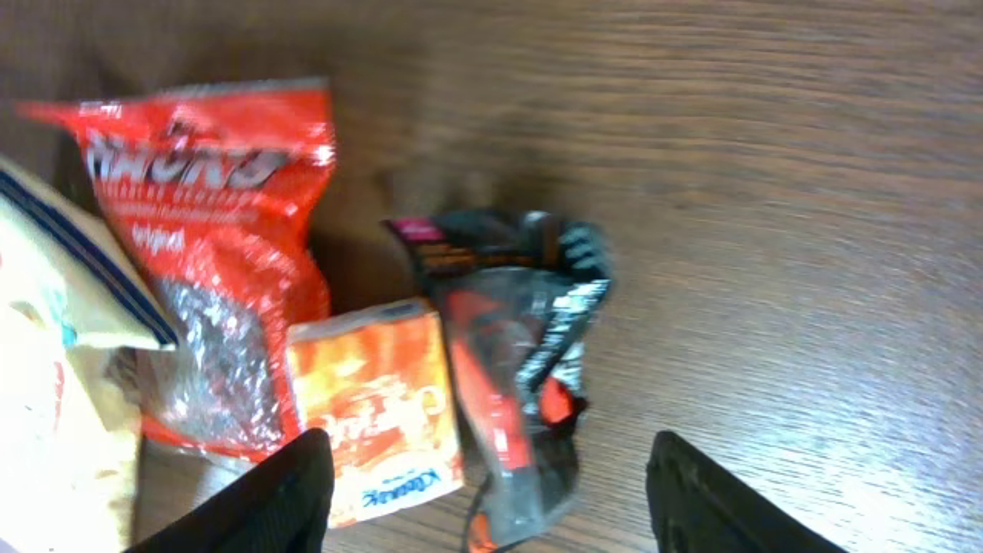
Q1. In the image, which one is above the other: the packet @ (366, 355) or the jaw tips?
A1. the packet @ (366, 355)

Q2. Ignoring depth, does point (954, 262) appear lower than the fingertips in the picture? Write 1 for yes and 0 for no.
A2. 0

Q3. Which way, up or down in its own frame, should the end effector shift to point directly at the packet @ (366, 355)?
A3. down

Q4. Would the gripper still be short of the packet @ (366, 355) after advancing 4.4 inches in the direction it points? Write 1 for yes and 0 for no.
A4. 0

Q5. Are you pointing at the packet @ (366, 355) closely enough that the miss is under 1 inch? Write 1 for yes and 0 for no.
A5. 0

